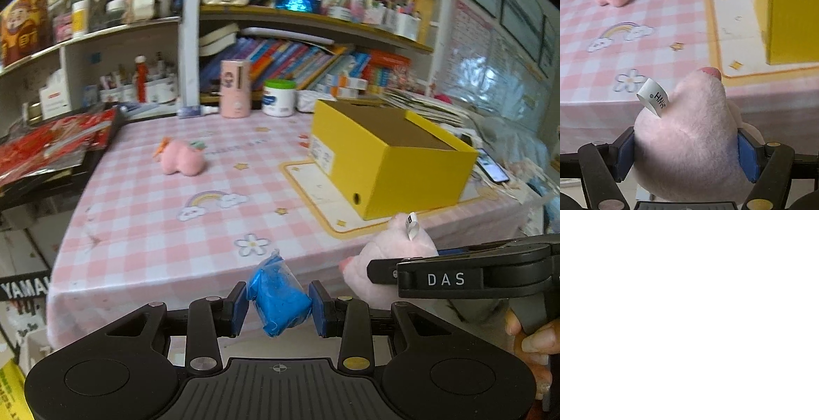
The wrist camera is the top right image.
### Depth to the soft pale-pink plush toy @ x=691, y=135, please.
Close to 114 millimeters.

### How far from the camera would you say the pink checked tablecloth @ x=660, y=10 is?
Looks like 384 millimeters.

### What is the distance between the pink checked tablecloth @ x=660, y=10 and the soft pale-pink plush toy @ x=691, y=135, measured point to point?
About 319 millimeters, straight-line.

